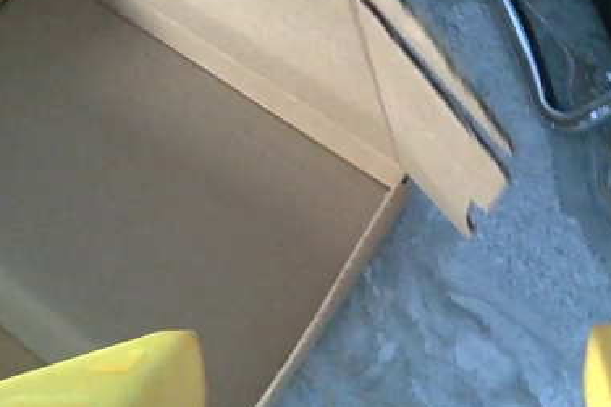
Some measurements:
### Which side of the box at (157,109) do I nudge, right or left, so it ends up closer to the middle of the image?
left

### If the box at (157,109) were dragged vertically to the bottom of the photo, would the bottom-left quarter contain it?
yes

